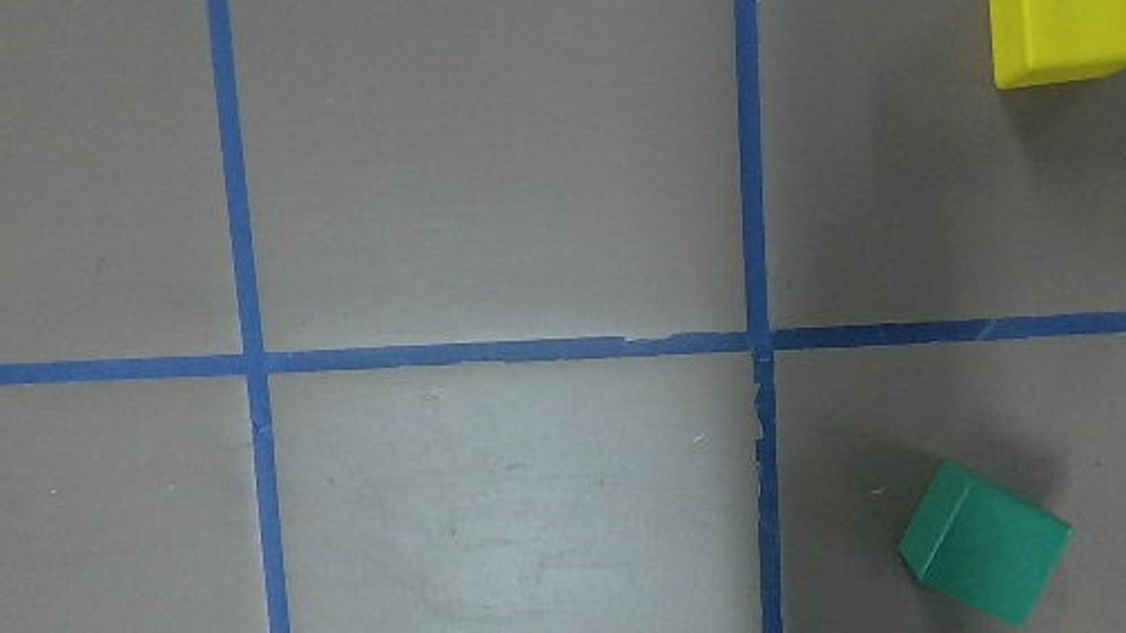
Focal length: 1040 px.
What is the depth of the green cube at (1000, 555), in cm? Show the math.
Physical size ≈ 6.3 cm
Edges: (917, 512), (1046, 579)
Size in the image = sqrt((1046 - 917)^2 + (579 - 512)^2) = 145 px
Distance = focal length * physical size / size in the image = 1040 * 6.3 / 145 = 45.2 cm
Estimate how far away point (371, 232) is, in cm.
48.5
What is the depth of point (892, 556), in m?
0.50
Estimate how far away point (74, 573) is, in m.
0.52
